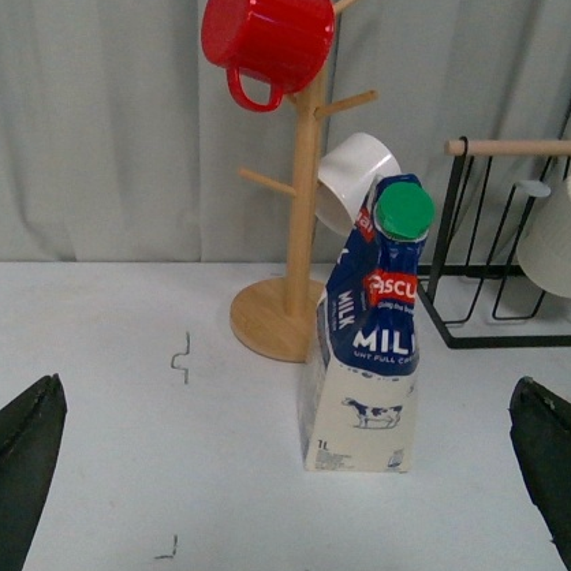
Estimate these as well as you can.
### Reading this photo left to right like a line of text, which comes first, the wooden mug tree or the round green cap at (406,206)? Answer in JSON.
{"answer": "the wooden mug tree"}

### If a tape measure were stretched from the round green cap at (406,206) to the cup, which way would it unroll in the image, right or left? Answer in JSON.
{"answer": "left"}

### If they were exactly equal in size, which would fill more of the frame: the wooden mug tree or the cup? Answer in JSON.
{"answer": "the cup"}

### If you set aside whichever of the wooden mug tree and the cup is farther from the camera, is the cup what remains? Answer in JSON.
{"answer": "yes"}

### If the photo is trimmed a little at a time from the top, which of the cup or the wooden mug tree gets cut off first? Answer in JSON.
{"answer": "the cup"}

